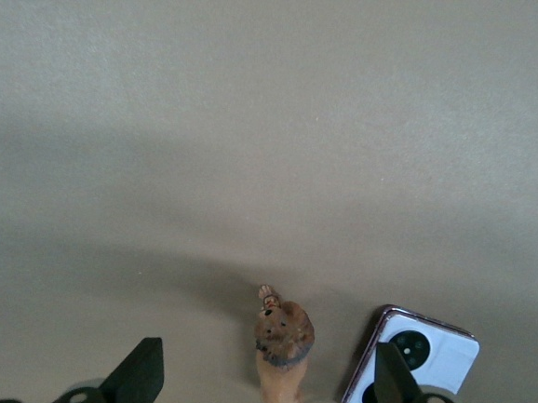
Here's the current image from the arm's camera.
you're the gripper. is the phone less than 26 centimeters from your fingertips?
(A) Yes (B) No
Answer:
A
